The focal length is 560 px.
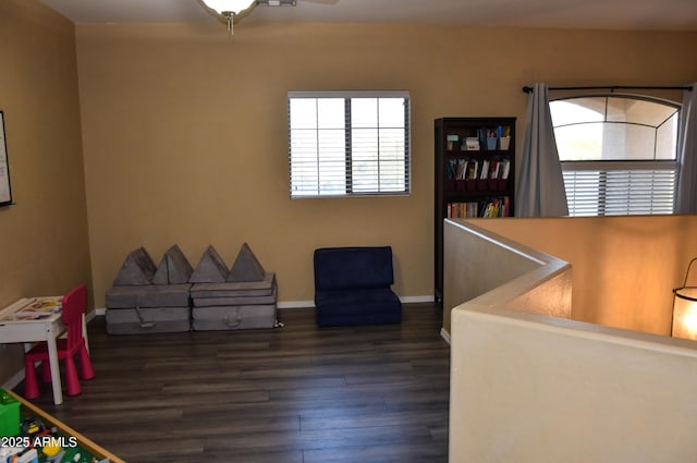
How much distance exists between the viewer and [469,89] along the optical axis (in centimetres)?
552

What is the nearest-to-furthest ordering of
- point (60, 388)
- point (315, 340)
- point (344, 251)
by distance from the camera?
point (60, 388)
point (315, 340)
point (344, 251)

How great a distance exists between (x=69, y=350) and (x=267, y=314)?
169 centimetres

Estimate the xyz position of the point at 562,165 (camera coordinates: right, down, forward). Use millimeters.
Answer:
(2186, -679, 5727)

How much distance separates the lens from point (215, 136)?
5312mm

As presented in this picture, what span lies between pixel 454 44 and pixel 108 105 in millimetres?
3327

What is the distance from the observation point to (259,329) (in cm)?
491

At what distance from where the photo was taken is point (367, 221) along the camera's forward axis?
5.57 metres

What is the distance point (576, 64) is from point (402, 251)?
100 inches

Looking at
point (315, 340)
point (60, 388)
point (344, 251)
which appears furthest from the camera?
point (344, 251)

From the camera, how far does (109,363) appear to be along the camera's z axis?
4168 mm

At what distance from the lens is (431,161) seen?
5555mm

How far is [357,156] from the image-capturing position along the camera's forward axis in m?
5.30

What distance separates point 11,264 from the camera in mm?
3809

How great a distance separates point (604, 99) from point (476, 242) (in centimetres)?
303

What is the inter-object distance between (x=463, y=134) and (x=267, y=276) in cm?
235

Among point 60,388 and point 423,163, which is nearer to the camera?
point 60,388

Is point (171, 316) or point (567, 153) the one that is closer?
point (171, 316)

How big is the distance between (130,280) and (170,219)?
0.71 metres

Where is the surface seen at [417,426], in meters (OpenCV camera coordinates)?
(0.39, 1.09, 3.14)

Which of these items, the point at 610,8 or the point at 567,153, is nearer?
the point at 610,8

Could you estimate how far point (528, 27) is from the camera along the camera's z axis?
18.0 feet

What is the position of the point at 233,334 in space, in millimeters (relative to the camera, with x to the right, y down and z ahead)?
(-982, 884, 4789)
